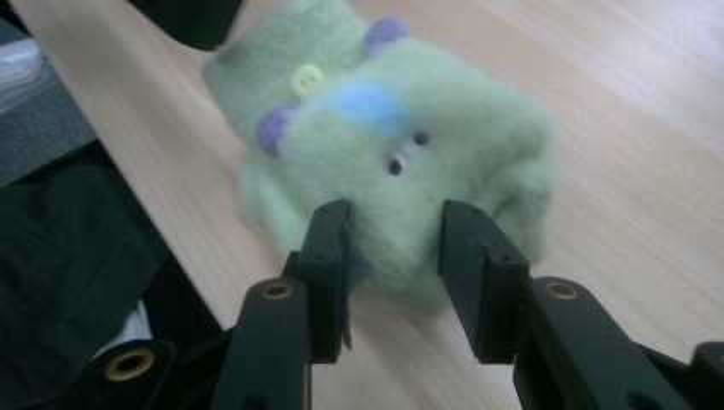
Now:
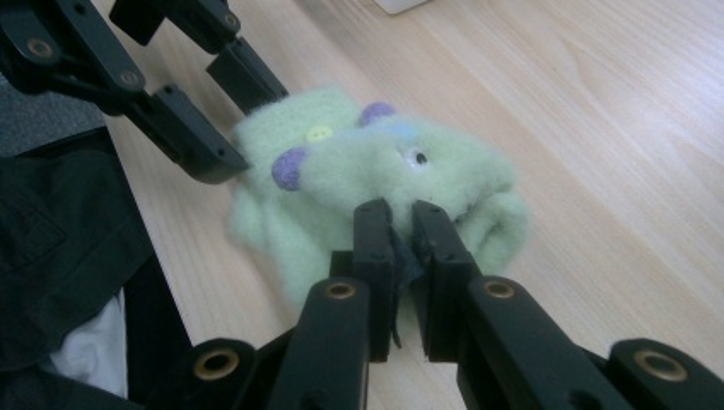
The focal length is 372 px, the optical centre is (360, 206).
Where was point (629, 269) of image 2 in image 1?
[692, 175]
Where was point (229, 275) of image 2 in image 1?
[253, 258]
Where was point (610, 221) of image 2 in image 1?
[659, 128]
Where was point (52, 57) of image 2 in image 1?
moved
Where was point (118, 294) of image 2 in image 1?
[137, 307]
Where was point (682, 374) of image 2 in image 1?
on the gripper
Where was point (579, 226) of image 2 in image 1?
[626, 139]
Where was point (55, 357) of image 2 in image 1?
hidden
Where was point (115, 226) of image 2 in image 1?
[120, 238]
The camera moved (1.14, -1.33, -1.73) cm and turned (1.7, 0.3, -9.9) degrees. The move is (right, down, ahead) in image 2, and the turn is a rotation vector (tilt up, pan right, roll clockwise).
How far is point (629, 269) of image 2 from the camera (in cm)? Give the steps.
In image 1: (692, 175)
Lens distortion: small
With the camera's turn undone = (692, 175) rotated by (-1.7, -0.3, 9.9) degrees = (688, 243)
Parallax in x = 688 - 629 = 59 px
Pixels from centre = 688 - 360 = 328 px
Depth = (focal length * move right - pixels from centre * move ahead) / parallax = (372 * 1.14 - 328 * (-1.73)) / 59 = (424.08 - (-567.44)) / 59 = 991.52 / 59 = 16.8 cm
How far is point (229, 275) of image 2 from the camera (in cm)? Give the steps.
In image 1: (253, 258)
Lens distortion: small
With the camera's turn undone = (253, 258) rotated by (-1.7, -0.3, 9.9) degrees = (242, 250)
Parallax in y = 250 - 275 = -25 px
Pixels from centre = 250 - 206 = 44 px
Depth = (focal length * move down - pixels from centre * move ahead) / parallax = (372 * (-1.33) - 44 * (-1.73)) / (-25) = (-494.76 - (-76.12)) / (-25) = -418.64 / (-25) = 16.7 cm
